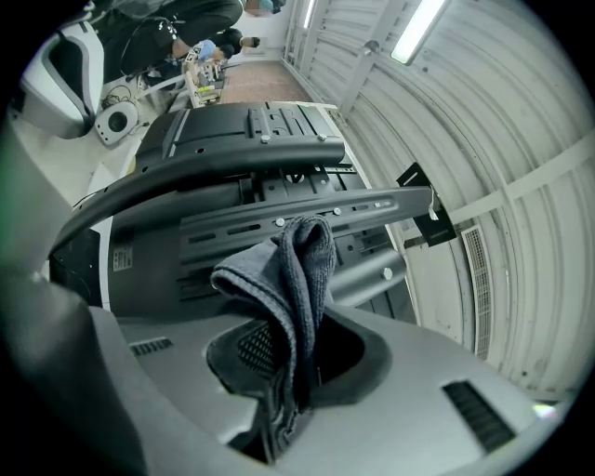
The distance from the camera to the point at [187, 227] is 0.160 metres.
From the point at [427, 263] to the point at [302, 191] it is 1.399 metres.
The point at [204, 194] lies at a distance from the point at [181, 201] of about 0.048 metres.
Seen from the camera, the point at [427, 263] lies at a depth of 0.987 metres.
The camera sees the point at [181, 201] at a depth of 0.216 metres.
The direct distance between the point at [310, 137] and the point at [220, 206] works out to 0.197 metres.
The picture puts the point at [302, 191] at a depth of 0.218 metres.
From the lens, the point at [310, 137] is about 0.198 metres away.
